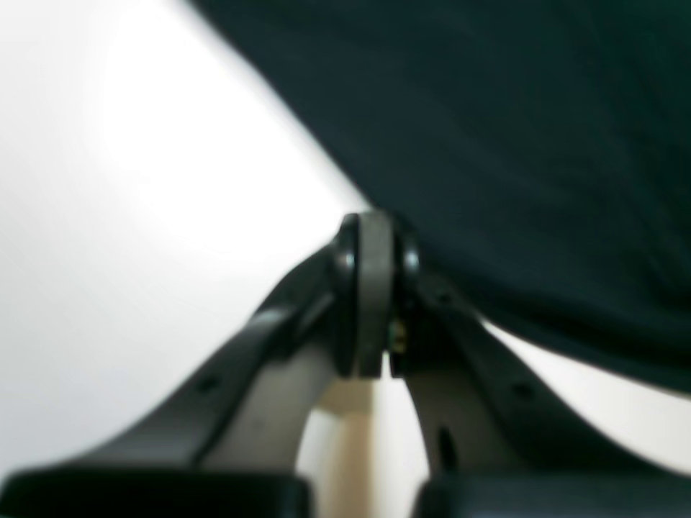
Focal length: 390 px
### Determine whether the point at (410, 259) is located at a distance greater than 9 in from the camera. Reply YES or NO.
NO

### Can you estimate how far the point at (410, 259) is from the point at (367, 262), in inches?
0.4

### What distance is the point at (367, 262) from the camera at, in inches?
3.8

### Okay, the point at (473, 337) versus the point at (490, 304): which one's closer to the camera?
point at (473, 337)

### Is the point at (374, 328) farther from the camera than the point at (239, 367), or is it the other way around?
point at (374, 328)

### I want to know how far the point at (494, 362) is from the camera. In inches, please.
2.6

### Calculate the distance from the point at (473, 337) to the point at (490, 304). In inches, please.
3.8

